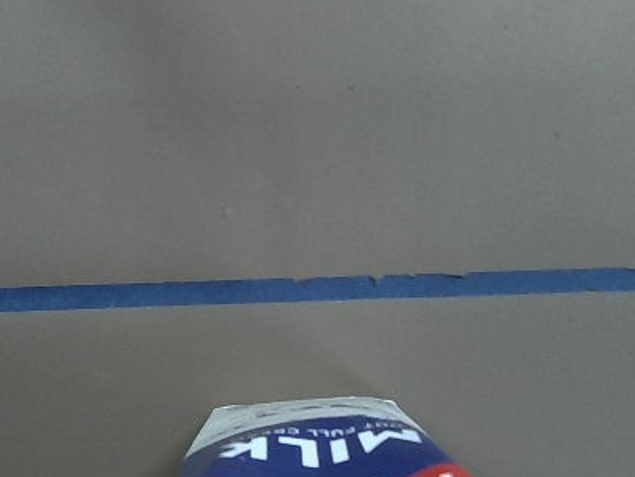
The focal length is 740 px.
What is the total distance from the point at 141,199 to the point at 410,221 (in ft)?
0.359

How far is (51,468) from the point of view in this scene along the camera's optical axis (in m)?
0.292

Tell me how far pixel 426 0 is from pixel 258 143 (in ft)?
0.292

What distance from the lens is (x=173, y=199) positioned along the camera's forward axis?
301mm

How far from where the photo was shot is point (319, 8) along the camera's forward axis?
1.013ft

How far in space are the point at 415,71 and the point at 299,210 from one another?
7.3cm

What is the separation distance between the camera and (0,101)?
299 mm

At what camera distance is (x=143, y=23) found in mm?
304

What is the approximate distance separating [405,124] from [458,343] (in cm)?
9.2

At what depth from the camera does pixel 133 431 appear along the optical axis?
0.968 ft

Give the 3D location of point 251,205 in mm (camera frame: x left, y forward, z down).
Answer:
(27, 303, -13)

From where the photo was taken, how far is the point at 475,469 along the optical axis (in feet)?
0.988

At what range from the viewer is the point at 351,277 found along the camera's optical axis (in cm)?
30.3

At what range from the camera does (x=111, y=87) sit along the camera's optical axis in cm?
30.2

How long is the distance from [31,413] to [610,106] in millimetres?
266

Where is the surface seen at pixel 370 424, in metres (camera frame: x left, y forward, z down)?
(-0.013, 0.176, 0.045)

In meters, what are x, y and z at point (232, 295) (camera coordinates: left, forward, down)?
(0.035, 0.301, 0.023)

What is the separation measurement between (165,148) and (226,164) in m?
0.025
